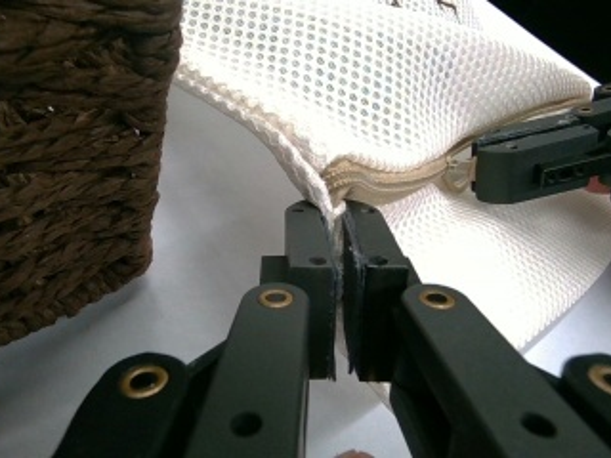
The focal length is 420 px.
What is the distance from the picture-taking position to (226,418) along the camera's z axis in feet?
0.156

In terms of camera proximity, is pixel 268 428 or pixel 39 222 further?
pixel 39 222

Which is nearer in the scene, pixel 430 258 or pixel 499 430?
pixel 499 430

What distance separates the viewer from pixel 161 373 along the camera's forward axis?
0.056 m

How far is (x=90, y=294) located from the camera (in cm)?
10.5

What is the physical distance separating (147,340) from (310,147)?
6.8 centimetres

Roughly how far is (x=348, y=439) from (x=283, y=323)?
70 mm

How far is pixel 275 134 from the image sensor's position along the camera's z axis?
10.1 cm

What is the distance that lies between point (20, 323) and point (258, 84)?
0.086 meters

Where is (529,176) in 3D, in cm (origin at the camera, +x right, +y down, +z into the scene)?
(8.2, -1.9, 15.4)

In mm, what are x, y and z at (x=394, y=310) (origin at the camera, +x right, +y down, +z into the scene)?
(16, 15, 75)

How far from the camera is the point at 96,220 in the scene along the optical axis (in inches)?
3.40

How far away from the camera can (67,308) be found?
10.0cm

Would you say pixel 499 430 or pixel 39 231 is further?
pixel 39 231

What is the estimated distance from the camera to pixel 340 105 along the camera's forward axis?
132mm

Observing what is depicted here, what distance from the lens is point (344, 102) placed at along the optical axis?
5.21 inches

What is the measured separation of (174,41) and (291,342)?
5.0 centimetres
